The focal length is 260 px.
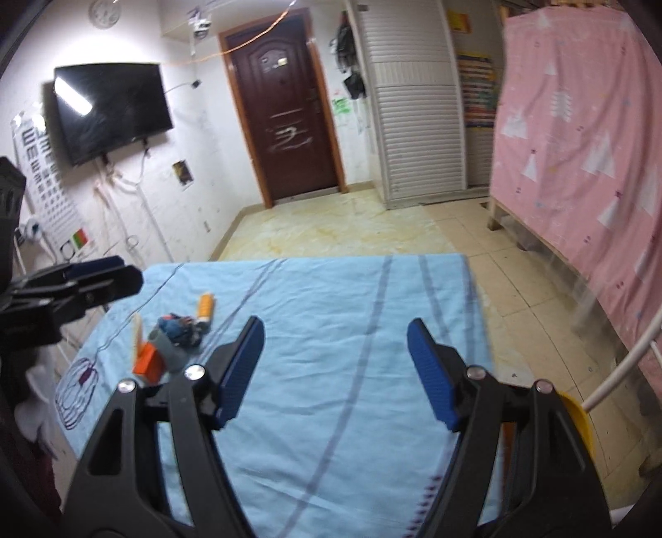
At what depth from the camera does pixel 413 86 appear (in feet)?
4.98

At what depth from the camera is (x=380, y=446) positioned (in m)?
0.14

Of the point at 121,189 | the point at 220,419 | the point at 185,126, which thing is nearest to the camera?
the point at 220,419

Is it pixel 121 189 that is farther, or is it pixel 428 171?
pixel 428 171

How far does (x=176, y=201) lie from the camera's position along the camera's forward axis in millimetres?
1510

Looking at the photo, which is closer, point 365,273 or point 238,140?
point 365,273

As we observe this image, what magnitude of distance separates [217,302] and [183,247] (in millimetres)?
1527

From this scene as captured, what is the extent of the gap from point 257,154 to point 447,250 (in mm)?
2032

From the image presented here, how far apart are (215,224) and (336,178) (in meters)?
1.32

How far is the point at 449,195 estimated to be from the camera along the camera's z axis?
2.02 m

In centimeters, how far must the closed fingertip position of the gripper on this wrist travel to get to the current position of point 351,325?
11.5

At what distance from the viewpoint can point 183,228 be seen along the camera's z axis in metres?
1.56

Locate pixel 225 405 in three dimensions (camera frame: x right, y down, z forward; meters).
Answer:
(-0.034, 0.045, 0.065)

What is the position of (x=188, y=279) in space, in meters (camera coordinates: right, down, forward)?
(-0.242, 0.031, 0.369)

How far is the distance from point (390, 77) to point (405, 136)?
0.48m

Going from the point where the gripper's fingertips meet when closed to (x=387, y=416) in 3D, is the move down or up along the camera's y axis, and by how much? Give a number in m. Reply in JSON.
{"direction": "down", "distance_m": 0.079}

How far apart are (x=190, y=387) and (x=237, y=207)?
9.126ft

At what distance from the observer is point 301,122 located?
7.487 ft

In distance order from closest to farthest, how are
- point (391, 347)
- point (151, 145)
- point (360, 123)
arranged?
1. point (391, 347)
2. point (151, 145)
3. point (360, 123)

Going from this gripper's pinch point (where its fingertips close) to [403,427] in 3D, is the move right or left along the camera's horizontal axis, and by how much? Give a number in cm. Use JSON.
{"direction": "right", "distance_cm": 4.8}

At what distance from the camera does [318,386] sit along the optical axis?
193 millimetres

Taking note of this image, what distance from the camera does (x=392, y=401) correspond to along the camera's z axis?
170mm

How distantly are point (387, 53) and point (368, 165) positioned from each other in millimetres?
1226

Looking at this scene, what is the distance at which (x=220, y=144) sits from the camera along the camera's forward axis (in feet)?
7.35

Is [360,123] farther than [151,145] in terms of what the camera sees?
Yes

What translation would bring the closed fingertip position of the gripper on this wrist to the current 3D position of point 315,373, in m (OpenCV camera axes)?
(-0.018, 0.060, 0.075)

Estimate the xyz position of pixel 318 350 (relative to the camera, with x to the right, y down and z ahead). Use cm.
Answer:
(-1.6, 8.2, 22.4)
